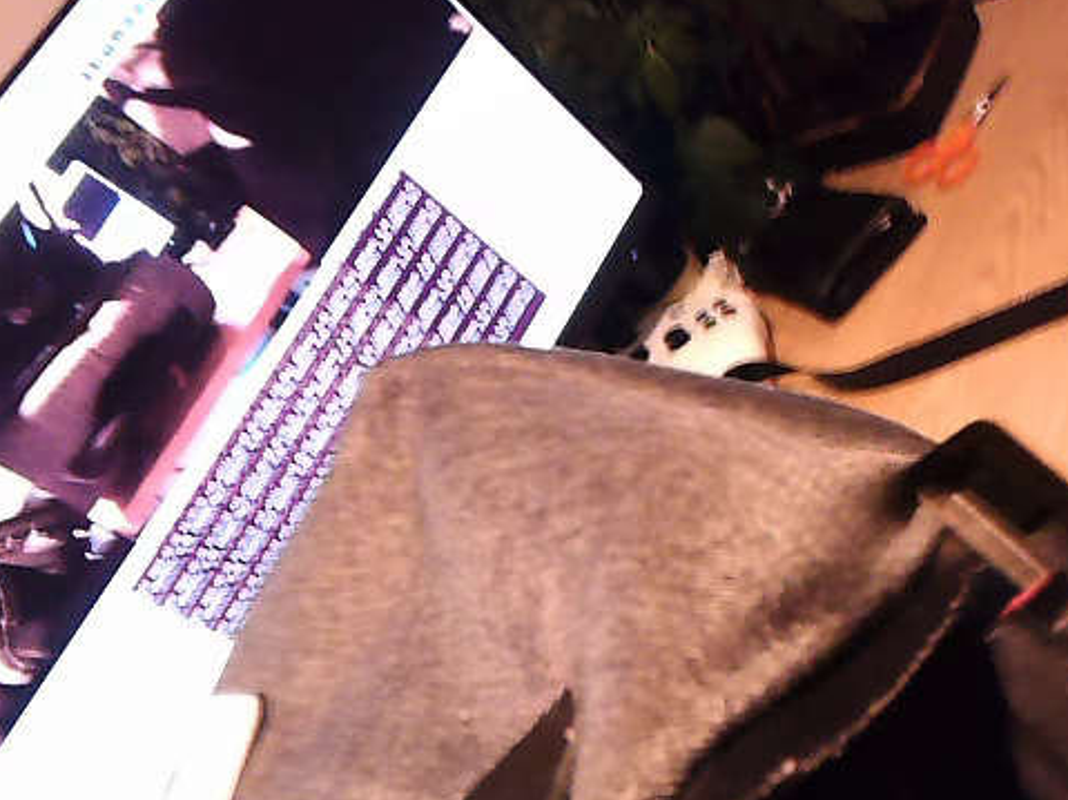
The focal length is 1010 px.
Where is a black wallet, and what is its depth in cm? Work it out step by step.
Location: (830, 241)
Endpoints: (783, 297), (869, 194)
Span in the image = √((869 − 783)² + (297 − 194)²) = 134 px
Actual span ≈ 8.6 cm
Distance from the camera = focal length × actual span / span in the image = 1010 × 8.6 / 134 = 64.8 cm
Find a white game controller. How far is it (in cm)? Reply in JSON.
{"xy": [712, 330], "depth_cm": 67.4}
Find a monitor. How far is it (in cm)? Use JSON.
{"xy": [266, 174], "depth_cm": 53.6}
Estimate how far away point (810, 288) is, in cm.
66.1
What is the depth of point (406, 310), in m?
0.583
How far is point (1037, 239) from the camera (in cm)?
57.9
